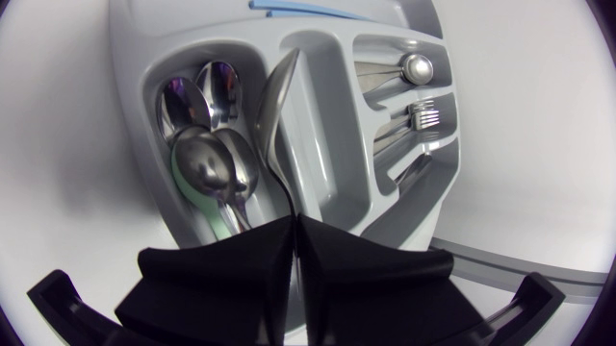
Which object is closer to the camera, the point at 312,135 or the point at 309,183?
the point at 309,183

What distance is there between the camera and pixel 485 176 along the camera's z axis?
43.6cm

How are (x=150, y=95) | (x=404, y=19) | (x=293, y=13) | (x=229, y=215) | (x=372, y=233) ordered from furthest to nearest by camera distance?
1. (x=404, y=19)
2. (x=372, y=233)
3. (x=293, y=13)
4. (x=229, y=215)
5. (x=150, y=95)

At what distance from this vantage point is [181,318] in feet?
0.104

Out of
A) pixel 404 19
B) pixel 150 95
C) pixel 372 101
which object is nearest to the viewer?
pixel 150 95

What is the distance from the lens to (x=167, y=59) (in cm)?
7.2

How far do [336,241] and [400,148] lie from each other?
198 millimetres

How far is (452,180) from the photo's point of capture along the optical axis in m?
0.261

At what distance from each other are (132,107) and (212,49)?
4.3cm

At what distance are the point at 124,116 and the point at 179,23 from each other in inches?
2.77

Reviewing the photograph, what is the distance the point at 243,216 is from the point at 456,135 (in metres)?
0.296

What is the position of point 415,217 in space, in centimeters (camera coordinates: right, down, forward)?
(12.9, 6.2, 21.4)

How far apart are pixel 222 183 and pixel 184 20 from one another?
0.101m

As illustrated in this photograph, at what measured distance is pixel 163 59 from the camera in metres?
0.071

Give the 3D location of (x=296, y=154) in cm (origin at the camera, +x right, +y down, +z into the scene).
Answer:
(-0.1, -0.4, 10.9)

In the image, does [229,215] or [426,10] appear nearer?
[229,215]

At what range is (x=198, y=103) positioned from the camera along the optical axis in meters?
0.095

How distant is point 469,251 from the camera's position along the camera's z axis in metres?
0.347

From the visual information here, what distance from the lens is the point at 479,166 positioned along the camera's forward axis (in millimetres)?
443

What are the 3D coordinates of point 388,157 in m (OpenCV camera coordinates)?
(0.093, -0.005, 0.217)

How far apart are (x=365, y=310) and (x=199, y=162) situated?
0.092m

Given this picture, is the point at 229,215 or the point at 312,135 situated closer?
the point at 229,215

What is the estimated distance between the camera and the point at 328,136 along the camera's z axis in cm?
14.9
